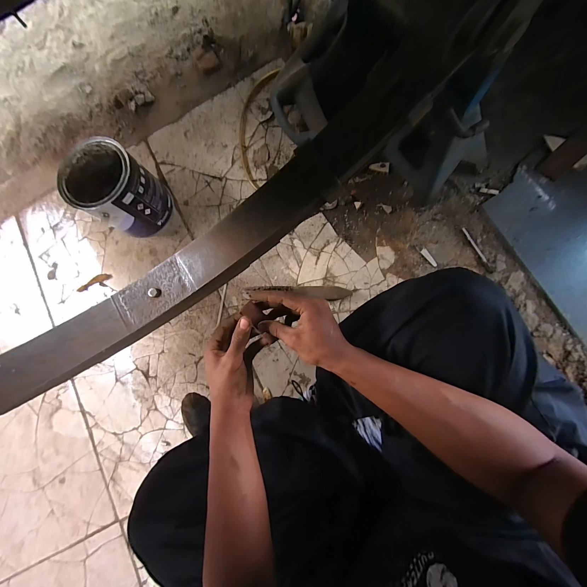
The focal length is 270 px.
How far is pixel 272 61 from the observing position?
0.63 metres

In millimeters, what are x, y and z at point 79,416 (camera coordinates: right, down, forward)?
(-473, 271, 587)

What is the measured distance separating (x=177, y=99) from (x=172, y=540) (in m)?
0.88

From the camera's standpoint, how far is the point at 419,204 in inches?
22.40

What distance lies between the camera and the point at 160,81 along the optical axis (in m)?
0.66

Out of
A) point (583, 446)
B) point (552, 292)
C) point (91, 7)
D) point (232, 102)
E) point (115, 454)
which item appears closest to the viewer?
point (583, 446)

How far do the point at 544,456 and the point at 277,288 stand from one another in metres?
0.45

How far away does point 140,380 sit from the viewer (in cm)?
59.0

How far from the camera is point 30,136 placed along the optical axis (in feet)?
2.19

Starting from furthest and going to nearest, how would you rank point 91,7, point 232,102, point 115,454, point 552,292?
point 91,7 → point 232,102 → point 115,454 → point 552,292

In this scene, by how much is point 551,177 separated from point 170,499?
879 millimetres

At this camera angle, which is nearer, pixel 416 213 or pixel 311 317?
pixel 311 317

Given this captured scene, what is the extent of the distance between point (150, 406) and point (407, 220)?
693mm

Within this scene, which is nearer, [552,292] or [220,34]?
[552,292]

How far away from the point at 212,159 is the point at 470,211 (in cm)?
58.6

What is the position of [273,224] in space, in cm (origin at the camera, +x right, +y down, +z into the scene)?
(-2.5, -8.9, 34.1)

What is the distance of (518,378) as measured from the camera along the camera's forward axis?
0.32m

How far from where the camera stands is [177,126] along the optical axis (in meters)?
0.65

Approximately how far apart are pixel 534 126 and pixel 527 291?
35.0cm

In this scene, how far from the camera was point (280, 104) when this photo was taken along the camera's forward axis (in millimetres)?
576

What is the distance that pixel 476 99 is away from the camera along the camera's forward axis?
41.8 cm

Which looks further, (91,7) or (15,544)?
(91,7)

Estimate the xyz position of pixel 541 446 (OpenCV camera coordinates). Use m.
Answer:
(0.259, 0.160, 0.278)
